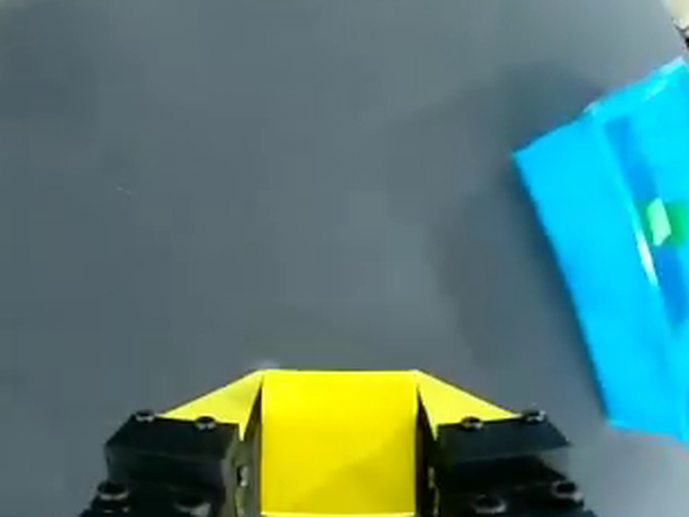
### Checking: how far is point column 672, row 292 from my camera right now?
Looks like 34.5 cm.

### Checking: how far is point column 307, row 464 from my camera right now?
Looks like 10.3 cm.

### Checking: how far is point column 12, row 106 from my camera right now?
Looks like 17.2 cm.

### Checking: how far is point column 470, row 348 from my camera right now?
Looks like 26.1 cm.

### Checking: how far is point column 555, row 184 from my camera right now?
Looks like 25.9 cm.

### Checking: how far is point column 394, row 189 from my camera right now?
Looks like 24.7 cm.

